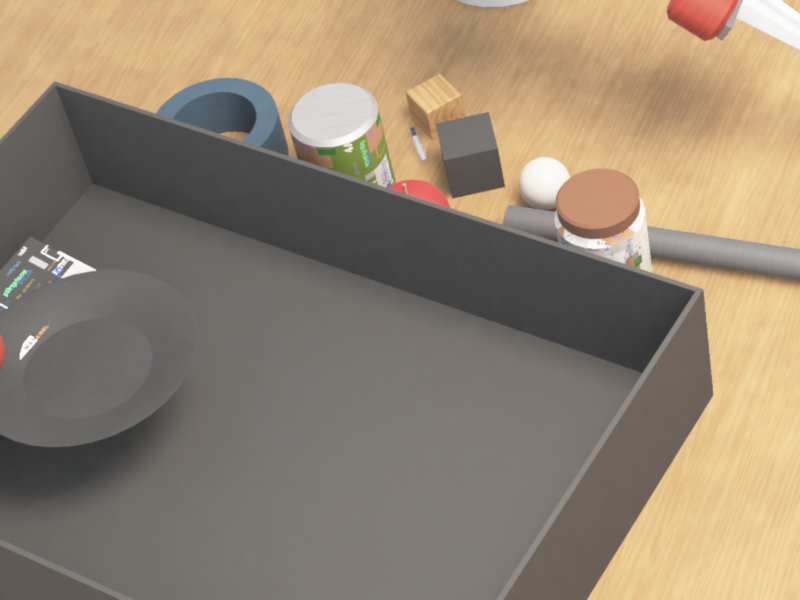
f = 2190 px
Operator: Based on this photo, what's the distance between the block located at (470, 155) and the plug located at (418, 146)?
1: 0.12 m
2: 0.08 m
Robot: 2
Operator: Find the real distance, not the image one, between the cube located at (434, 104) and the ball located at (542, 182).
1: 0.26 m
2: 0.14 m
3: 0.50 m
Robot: 2
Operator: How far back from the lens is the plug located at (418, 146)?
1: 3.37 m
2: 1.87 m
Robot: 2
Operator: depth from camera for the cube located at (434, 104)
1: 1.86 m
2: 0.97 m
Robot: 1
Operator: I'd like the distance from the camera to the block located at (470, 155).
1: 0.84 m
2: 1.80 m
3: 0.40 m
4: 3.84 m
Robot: 2
